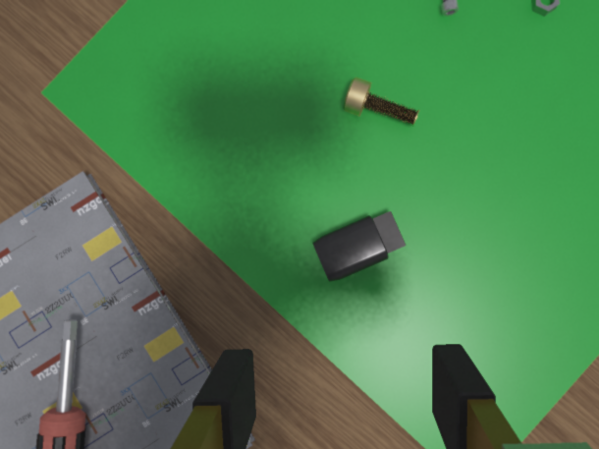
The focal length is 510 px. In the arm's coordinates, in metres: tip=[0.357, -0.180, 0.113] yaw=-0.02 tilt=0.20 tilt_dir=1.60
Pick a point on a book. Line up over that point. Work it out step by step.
Book: pixel (19, 328)
Spot straight below the gripper: (344, 327)
Offset right in the picture ≈ -0.176 m
Offset up in the picture ≈ 0.003 m
Picture right, in the arm's axes = (cos(yaw), sin(yaw)) = (cos(-0.02), sin(-0.02)) = (1.000, -0.020)
Picture up, in the arm's axes = (-sin(yaw), cos(yaw)) = (0.020, 1.000)
Move = offset right × picture right + offset up × picture up = -0.176 × (1.000, -0.020) + 0.003 × (0.020, 1.000) = (-0.176, 0.007) m
Goal = tip + move = (0.357, -0.180) + (-0.176, 0.007) = (0.181, -0.173) m
Distance to move = √((-0.176)² + 0.007²) = 0.176 m
Lined up to begin with (within 0.02 m)? 0.176 ≥ 0.02, so no
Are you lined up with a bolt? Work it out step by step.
Bolt: pixel (374, 103)
Spot straight below the gripper: (344, 327)
Offset right in the picture ≈ 0.019 m
Offset up in the picture ≈ 0.120 m
Picture right, in the arm's axes = (cos(yaw), sin(yaw)) = (cos(-0.02), sin(-0.02)) = (1.000, -0.020)
Picture up, in the arm's axes = (-sin(yaw), cos(yaw)) = (0.020, 1.000)
Move = offset right × picture right + offset up × picture up = 0.019 × (1.000, -0.020) + 0.120 × (0.020, 1.000) = (0.021, 0.120) m
Goal = tip + move = (0.357, -0.180) + (0.021, 0.120) = (0.378, -0.060) m
Distance to move = √(0.021² + 0.120²) = 0.122 m
Lined up (within 0.02 m)? 0.122 ≥ 0.02, so no
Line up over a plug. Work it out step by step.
Plug: pixel (357, 246)
Spot straight below the gripper: (344, 327)
Offset right in the picture ≈ 0.008 m
Offset up in the picture ≈ 0.044 m
Picture right, in the arm's axes = (cos(yaw), sin(yaw)) = (cos(-0.02), sin(-0.02)) = (1.000, -0.020)
Picture up, in the arm's axes = (-sin(yaw), cos(yaw)) = (0.020, 1.000)
Move = offset right × picture right + offset up × picture up = 0.008 × (1.000, -0.020) + 0.044 × (0.020, 1.000) = (0.009, 0.044) m
Goal = tip + move = (0.357, -0.180) + (0.009, 0.044) = (0.366, -0.136) m
Distance to move = √(0.009² + 0.044²) = 0.045 m
Lined up to begin with (within 0.02 m)? 0.045 ≥ 0.02, so no
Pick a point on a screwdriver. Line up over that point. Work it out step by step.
Screwdriver: pixel (63, 420)
Spot straight below the gripper: (344, 327)
Offset right in the picture ≈ -0.141 m
Offset up in the picture ≈ -0.040 m
Picture right, in the arm's axes = (cos(yaw), sin(yaw)) = (cos(-0.02), sin(-0.02)) = (1.000, -0.020)
Picture up, in the arm's axes = (-sin(yaw), cos(yaw)) = (0.020, 1.000)
Move = offset right × picture right + offset up × picture up = -0.141 × (1.000, -0.020) + (-0.040) × (0.020, 1.000) = (-0.142, -0.037) m
Goal = tip + move = (0.357, -0.180) + (-0.142, -0.037) = (0.215, -0.217) m
Distance to move = √((-0.142)² + (-0.037)²) = 0.147 m
Lined up to begin with (within 0.02 m)? 0.147 ≥ 0.02, so no
